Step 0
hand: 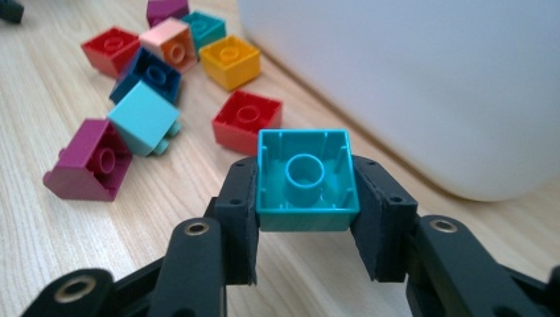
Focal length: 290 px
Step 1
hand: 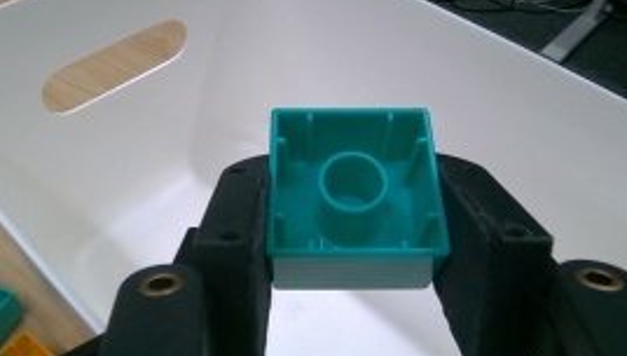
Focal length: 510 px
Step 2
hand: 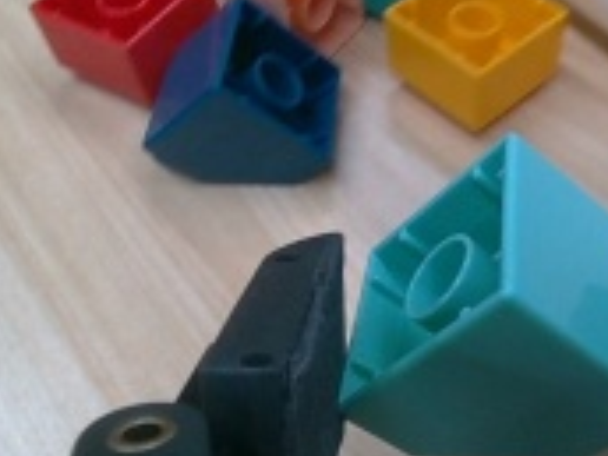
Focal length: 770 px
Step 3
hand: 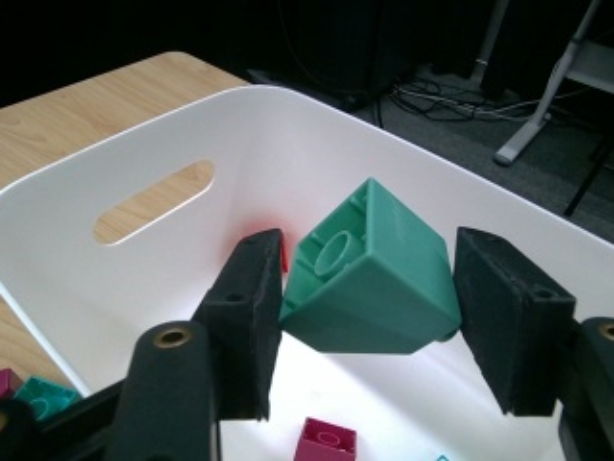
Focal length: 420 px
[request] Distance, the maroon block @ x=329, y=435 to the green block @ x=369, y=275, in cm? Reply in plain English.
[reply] Looks like 19.5 centimetres.
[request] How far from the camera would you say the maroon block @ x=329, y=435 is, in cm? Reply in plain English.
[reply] 24.2 centimetres, roughly.
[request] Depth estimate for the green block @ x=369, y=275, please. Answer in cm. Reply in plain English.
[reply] 8.2 centimetres or so.
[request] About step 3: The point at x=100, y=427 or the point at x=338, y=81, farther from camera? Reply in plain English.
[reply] The point at x=338, y=81 is further away.
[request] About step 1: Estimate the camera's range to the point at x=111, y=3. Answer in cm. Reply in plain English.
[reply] 22.8 centimetres or so.
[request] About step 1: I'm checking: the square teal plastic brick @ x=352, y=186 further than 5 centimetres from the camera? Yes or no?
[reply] Yes.
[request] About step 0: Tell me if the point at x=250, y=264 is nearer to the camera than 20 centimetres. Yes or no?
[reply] Yes.
